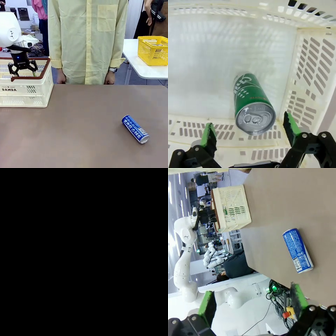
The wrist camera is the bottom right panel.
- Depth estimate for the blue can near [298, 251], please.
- 40.2 centimetres
